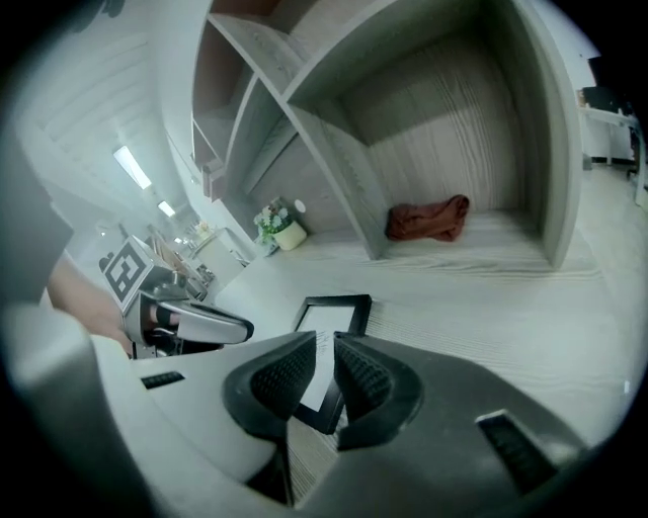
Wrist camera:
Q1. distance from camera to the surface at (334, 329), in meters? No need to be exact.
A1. Around 0.17m.

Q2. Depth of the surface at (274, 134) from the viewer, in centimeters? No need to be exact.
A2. Around 32cm.

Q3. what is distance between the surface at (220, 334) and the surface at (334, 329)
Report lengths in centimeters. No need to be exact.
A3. Around 13cm.

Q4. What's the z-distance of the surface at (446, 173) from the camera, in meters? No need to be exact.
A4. Around 0.19m.

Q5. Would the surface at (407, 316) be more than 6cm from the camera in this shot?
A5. Yes.

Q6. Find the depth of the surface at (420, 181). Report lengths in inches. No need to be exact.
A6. Around 9in.

